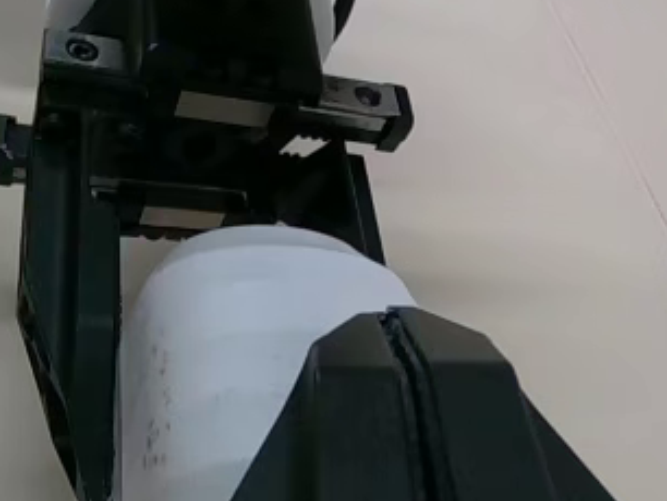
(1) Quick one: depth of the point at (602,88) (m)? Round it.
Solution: Around 0.38 m.
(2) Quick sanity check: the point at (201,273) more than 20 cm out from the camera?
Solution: No.
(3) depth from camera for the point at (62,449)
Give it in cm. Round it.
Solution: Around 14 cm.
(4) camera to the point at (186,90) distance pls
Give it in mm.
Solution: Around 161 mm.
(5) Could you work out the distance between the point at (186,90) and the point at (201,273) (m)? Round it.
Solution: Around 0.06 m.
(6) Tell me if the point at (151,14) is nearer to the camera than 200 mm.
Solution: Yes.
